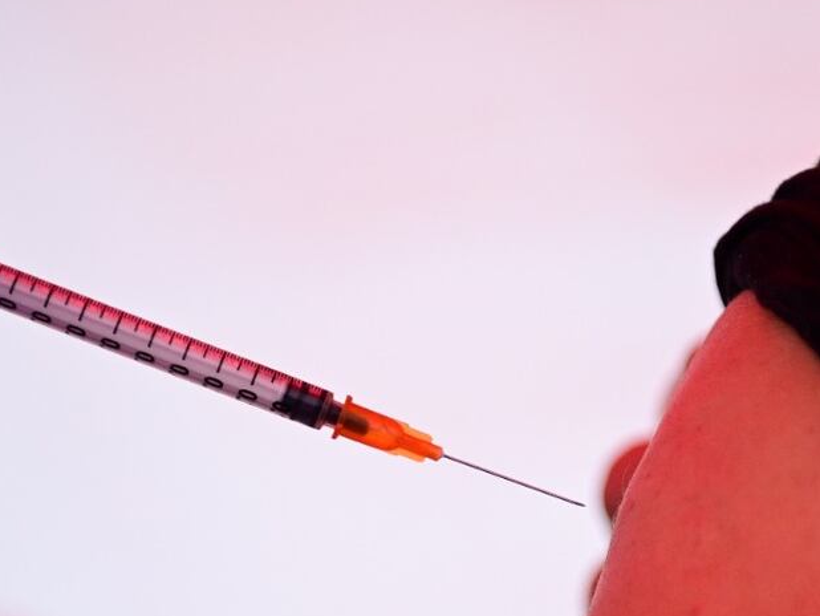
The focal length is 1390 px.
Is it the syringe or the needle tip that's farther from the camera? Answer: The needle tip
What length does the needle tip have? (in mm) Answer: About 26 mm
